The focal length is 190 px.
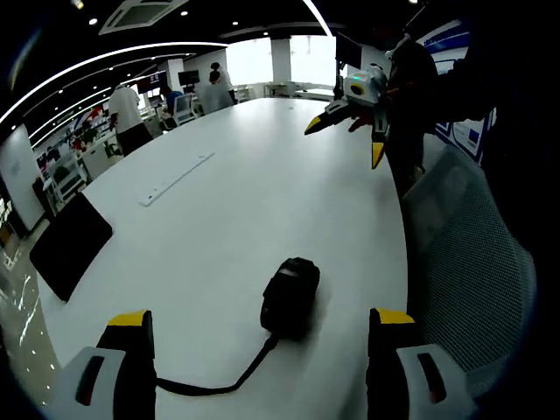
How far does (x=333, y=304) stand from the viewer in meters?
0.220

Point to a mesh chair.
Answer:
(472, 263)

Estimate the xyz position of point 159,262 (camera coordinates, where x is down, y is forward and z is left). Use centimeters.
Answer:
(7.5, 27.8, 19.3)

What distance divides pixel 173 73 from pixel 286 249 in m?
6.381

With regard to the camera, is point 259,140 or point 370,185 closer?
point 370,185

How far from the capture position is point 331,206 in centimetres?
36.0

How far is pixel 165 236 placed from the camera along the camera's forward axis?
0.319m

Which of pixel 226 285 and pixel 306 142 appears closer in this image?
pixel 226 285

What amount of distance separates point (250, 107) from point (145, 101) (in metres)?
3.193

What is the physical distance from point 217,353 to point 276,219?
245 millimetres

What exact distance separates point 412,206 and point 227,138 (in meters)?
0.675

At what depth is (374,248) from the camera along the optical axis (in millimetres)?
281

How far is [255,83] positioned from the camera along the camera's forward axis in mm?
4576

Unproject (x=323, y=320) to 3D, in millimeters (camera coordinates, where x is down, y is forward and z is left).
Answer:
(131, 206, -69)

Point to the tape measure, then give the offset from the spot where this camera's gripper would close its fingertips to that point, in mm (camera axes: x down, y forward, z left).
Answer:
[290, 295], offset (11, 44, -16)

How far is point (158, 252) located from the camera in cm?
29.2

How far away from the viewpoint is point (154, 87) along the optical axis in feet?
8.044

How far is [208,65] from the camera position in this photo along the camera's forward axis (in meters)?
4.434

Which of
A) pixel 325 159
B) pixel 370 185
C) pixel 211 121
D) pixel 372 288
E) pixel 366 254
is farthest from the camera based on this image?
pixel 211 121
